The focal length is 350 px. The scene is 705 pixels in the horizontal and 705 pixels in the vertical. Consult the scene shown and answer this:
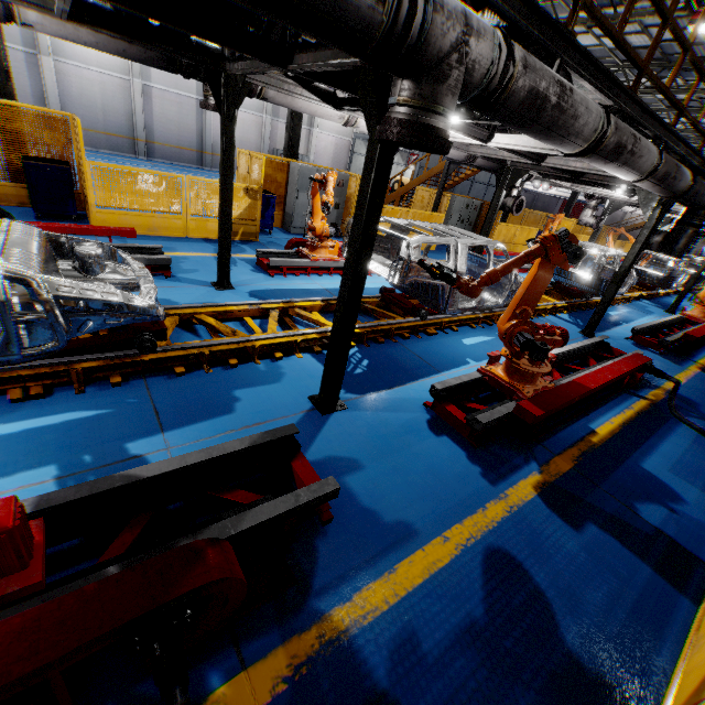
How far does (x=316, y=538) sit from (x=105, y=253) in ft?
14.5

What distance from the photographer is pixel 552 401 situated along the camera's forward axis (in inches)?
171

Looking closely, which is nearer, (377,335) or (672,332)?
(377,335)

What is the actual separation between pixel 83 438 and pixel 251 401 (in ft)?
5.18

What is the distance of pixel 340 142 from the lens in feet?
96.3

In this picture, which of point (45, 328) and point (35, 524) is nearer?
point (35, 524)

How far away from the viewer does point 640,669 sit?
8.14 ft

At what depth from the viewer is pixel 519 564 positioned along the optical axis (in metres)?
3.00

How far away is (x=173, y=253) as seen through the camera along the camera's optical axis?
315 inches

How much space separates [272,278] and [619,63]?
67.6ft

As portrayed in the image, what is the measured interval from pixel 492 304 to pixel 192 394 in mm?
6232

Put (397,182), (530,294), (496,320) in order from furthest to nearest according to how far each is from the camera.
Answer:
1. (397,182)
2. (496,320)
3. (530,294)

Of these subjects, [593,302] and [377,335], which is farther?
[593,302]

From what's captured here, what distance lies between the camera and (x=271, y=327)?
5.47 metres

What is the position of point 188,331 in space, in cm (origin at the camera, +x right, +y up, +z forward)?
(-242, 32, 521)

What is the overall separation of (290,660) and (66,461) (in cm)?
239

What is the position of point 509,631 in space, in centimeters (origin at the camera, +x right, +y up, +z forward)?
(112, -199, 252)

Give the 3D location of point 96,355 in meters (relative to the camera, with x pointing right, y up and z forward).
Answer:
(-2.80, -0.03, 3.86)

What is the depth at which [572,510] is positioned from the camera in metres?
3.66

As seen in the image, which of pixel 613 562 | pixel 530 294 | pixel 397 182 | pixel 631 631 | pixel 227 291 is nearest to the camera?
pixel 631 631

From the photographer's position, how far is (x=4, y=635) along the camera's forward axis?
1516 mm

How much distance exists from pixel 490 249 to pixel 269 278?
15.4 ft

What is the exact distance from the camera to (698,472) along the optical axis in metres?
4.75
